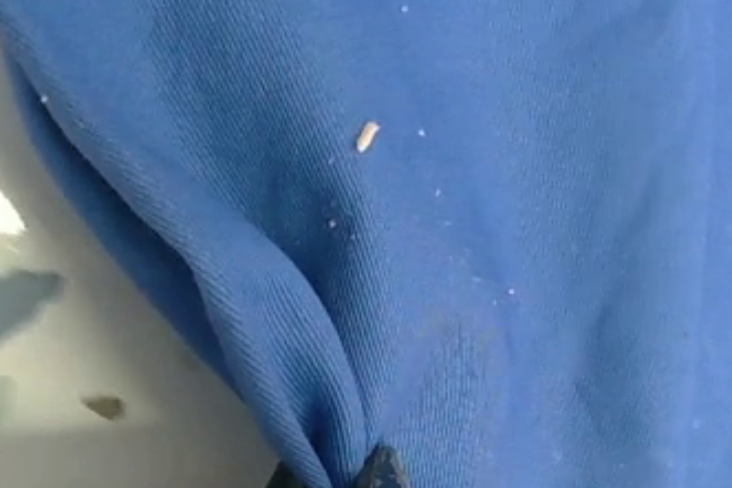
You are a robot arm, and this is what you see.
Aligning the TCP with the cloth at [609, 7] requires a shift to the right.
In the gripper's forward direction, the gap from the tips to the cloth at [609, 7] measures 3.3 inches.
